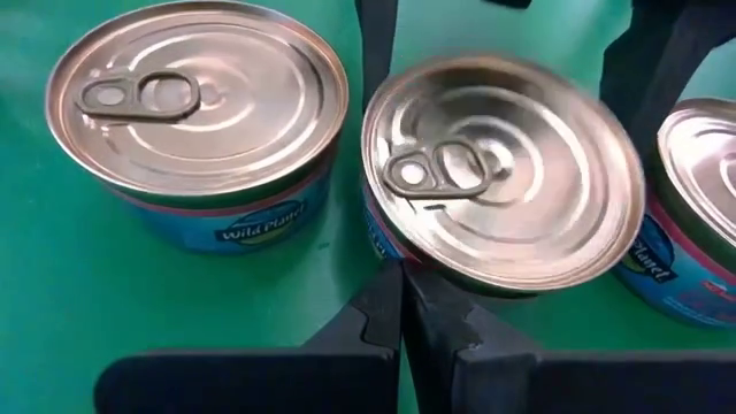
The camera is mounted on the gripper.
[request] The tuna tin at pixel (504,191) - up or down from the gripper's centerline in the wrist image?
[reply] up
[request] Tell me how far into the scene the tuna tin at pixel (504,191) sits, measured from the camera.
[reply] 104 mm
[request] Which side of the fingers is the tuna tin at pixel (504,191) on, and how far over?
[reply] right: 27 mm
